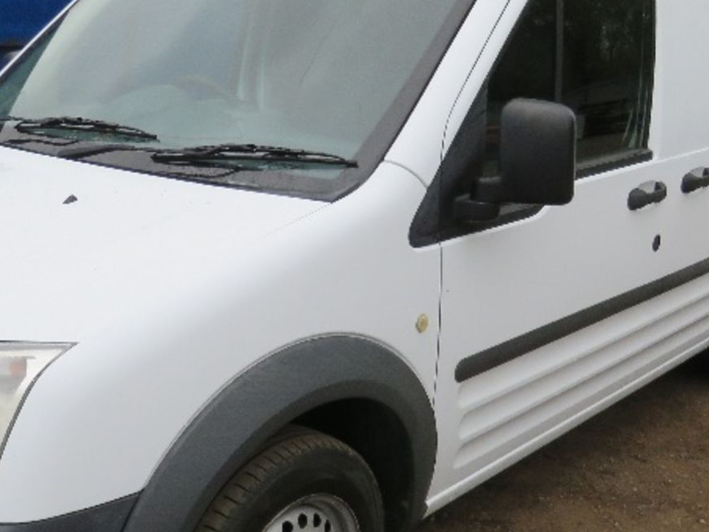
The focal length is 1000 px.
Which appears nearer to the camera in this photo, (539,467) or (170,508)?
(170,508)

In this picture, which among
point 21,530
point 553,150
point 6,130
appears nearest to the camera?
point 21,530

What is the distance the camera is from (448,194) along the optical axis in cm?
241

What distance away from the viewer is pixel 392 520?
2.61m

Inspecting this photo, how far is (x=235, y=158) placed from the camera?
239 cm

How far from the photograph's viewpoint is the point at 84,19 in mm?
3101

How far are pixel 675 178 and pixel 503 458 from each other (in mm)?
1153

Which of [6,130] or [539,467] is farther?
[539,467]

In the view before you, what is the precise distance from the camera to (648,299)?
3.44 metres

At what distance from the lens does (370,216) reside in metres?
2.22

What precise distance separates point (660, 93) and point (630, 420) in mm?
1622

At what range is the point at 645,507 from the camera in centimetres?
361

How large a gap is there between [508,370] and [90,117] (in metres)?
1.34

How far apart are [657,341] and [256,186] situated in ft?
6.35

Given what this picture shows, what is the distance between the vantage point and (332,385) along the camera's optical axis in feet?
7.08

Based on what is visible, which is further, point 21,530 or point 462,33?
point 462,33

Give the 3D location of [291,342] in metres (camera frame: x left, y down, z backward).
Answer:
(0.13, 0.16, -2.07)

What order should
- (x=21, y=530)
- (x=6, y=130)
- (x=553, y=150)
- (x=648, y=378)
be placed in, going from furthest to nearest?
(x=648, y=378), (x=6, y=130), (x=553, y=150), (x=21, y=530)

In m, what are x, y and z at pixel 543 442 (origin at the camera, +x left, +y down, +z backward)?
(-0.58, 0.55, -3.14)

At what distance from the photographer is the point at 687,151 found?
3.50m

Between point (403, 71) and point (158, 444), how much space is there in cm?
111

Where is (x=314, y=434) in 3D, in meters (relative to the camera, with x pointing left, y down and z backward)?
(0.09, 0.38, -2.23)

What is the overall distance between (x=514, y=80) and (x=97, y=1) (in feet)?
4.49
